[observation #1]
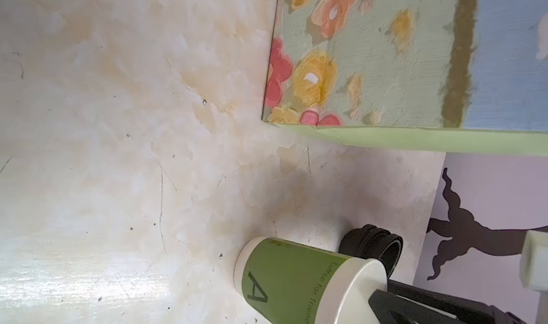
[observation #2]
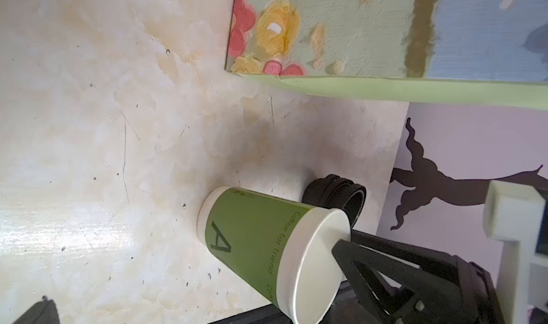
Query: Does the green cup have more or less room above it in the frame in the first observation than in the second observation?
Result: more
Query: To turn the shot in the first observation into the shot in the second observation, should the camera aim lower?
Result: yes
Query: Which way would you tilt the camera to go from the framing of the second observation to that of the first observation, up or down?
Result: up
